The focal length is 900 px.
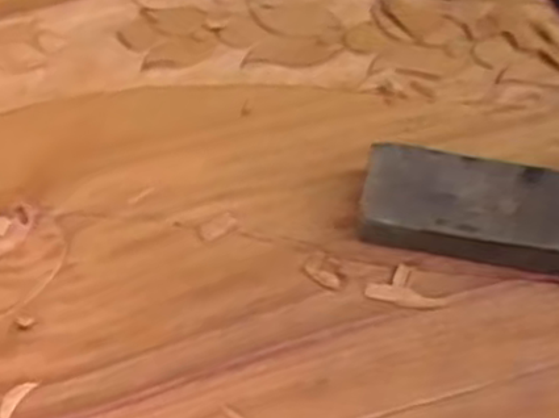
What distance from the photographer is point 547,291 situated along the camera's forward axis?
56.2 centimetres

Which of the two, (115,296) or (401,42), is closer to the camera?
(115,296)

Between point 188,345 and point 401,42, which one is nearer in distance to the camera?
point 188,345

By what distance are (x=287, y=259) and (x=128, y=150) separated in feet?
0.441

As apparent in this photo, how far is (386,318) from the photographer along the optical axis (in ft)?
1.831

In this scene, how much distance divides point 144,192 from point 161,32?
128mm

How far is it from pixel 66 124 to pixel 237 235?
14.2cm

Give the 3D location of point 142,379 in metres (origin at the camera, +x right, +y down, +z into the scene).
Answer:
(-0.083, 0.104, 0.550)

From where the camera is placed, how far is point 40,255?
1.936ft

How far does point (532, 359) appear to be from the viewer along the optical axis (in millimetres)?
543

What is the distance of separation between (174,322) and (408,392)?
15.2 cm

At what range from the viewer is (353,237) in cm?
58.5

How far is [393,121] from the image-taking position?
620 millimetres

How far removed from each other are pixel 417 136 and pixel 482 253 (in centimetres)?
9.8

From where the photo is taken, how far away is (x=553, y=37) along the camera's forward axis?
0.638 meters

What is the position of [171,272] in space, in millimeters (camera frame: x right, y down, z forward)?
(-69, 41, 580)

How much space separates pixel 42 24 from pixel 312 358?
0.318 meters

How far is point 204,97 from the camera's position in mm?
643

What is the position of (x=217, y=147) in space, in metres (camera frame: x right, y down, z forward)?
(-0.042, -0.041, 0.620)

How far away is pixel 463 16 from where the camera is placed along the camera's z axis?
2.141 ft
